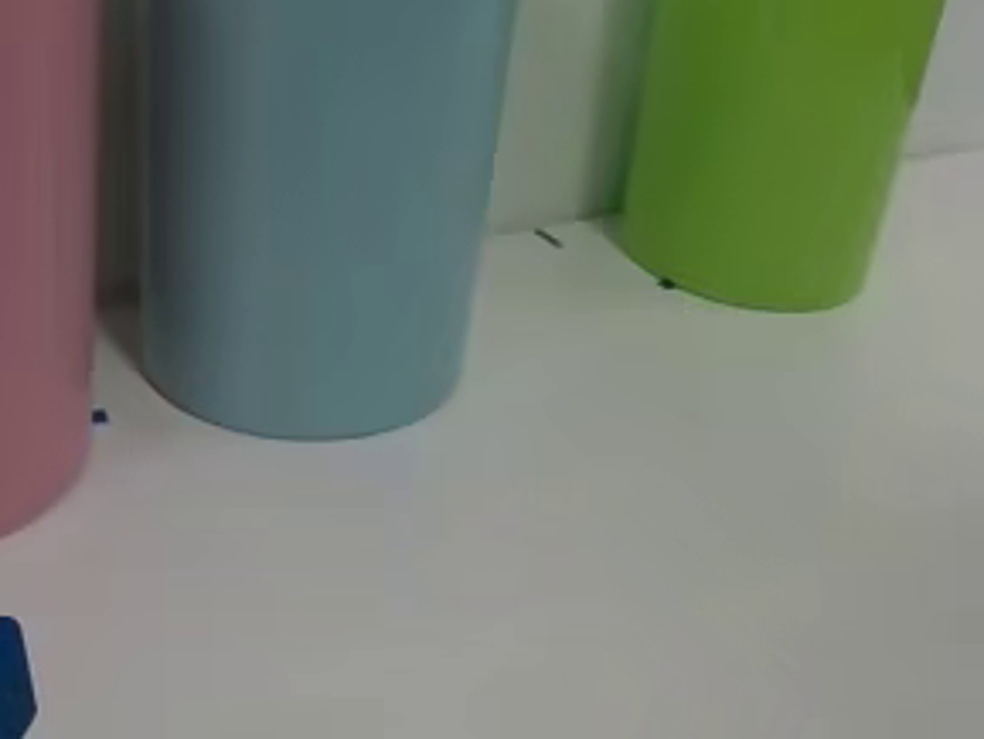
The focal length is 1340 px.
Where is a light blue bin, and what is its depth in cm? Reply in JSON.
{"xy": [325, 83], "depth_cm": 50.0}
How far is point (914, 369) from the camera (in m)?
0.706
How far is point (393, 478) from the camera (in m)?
0.555
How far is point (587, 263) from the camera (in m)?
0.772
